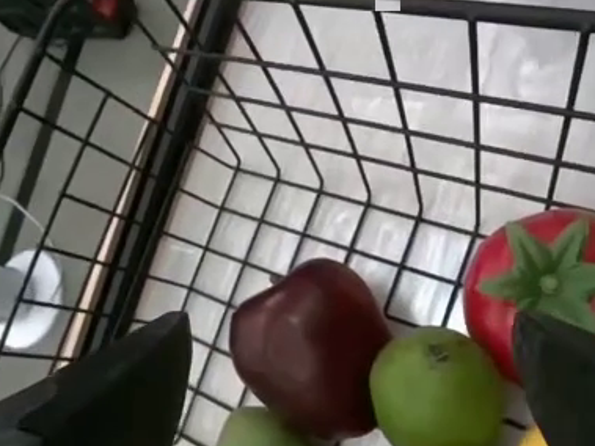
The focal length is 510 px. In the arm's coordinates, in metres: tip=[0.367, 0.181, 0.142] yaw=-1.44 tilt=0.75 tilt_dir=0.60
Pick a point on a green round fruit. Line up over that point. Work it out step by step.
Green round fruit: at (434, 376)
Spot straight below the gripper: (414, 361)
Gap right in the image ~ 0.005 m
Gap up in the image ~ -0.005 m
Image right, in the arm's axes = (cos(yaw), sin(yaw)) = (cos(-1.44), sin(-1.44)) = (0.130, -0.991)
Image up, in the arm's axes = (-sin(yaw), cos(yaw)) = (0.991, 0.130)
Move = gap right * image right + gap up * image up = 0.005 * (0.130, -0.991) + (-0.005) * (0.991, 0.130) = (-0.004, -0.006) m
Target = tip + move = (0.367, 0.181) + (-0.004, -0.006) = (0.363, 0.175) m
Length of the move = sqrt((-0.004)**2 + (-0.006)**2) = 0.007 m
Lined up to begin with (within 0.02 m)? 0.007 < 0.02, so yes
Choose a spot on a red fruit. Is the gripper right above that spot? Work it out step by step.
Red fruit: at (308, 329)
Spot straight below the gripper: (414, 361)
Gap right in the image ~ -0.042 m
Gap up in the image ~ 0.015 m
Image right, in the arm's axes = (cos(yaw), sin(yaw)) = (cos(-1.44), sin(-1.44)) = (0.130, -0.991)
Image up, in the arm's axes = (-sin(yaw), cos(yaw)) = (0.991, 0.130)
Move = gap right * image right + gap up * image up = -0.042 * (0.130, -0.991) + 0.015 * (0.991, 0.130) = (0.009, 0.044) m
Target = tip + move = (0.367, 0.181) + (0.009, 0.044) = (0.376, 0.225) m
Length of the move = sqrt(0.009**2 + 0.044**2) = 0.045 m
Lined up (within 0.02 m)? 0.045 >= 0.02, so no
